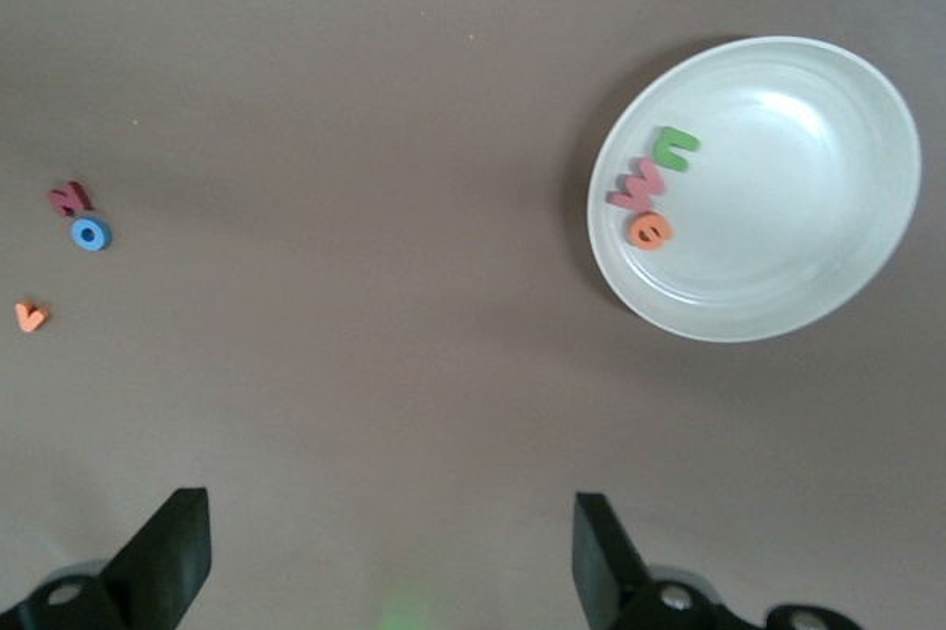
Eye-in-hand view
Q1. I need to know whether the beige plate at [818, 279] is less than 90 cm from the hand's fingertips. Yes or no?
A1. yes

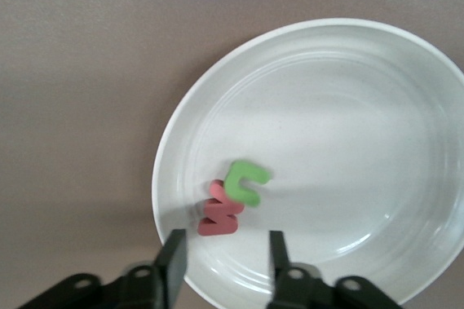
Q2. I need to know whether the beige plate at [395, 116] is less than 6 cm from the hand's fingertips. Yes or no?
A2. no

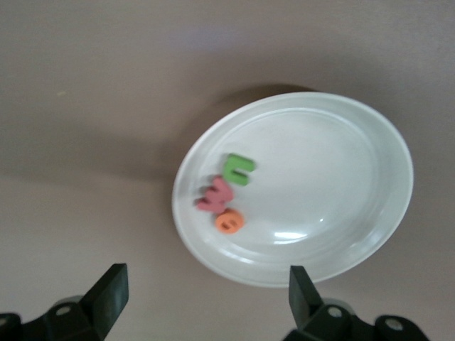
Q3. I need to know whether the beige plate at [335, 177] is less than 30 cm from the hand's fingertips. Yes or no?
A3. yes

